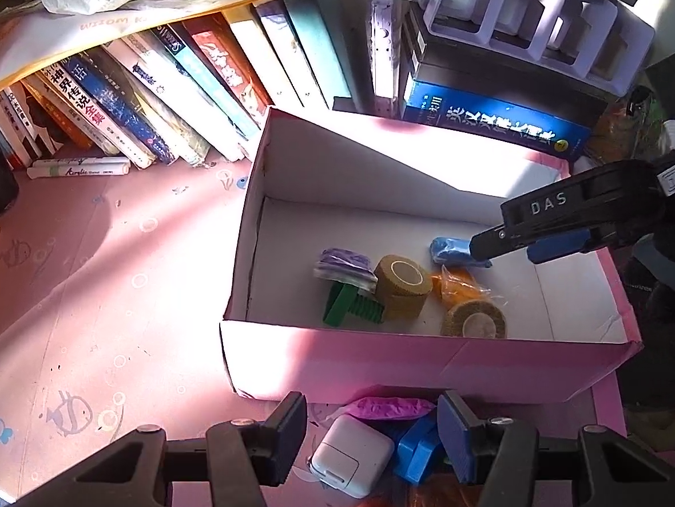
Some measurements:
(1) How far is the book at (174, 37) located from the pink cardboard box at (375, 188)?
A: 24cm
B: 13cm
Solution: A
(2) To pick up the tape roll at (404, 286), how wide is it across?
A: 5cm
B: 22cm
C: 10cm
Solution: A
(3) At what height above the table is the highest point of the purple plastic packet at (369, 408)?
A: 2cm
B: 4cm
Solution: B
